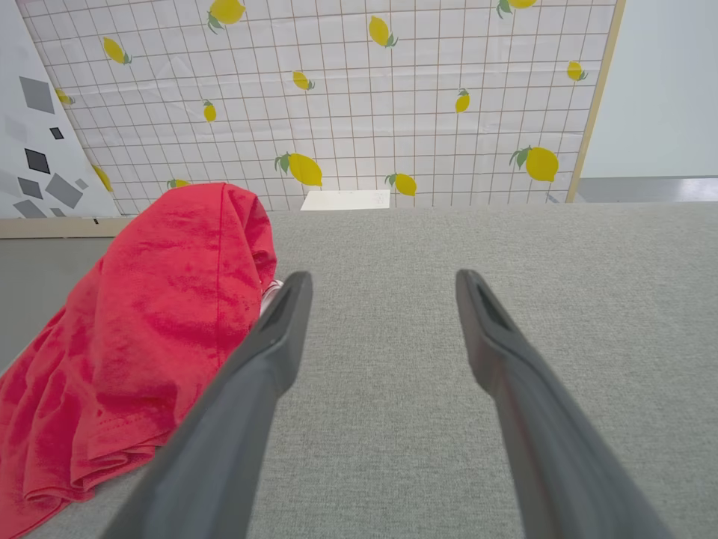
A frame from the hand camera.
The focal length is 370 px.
depth order the spot at pixel [4, 49] vs the spot at pixel [216, 345] - farther: The spot at pixel [4, 49].
camera proximity the spot at pixel [13, 177] vs the spot at pixel [298, 300]: The spot at pixel [298, 300].
lens-to-spot at pixel [272, 376] distance: 8 cm.
lens-to-spot at pixel [96, 323] distance: 20 cm.
viewer distance to the spot at pixel [505, 136]: 83 cm.
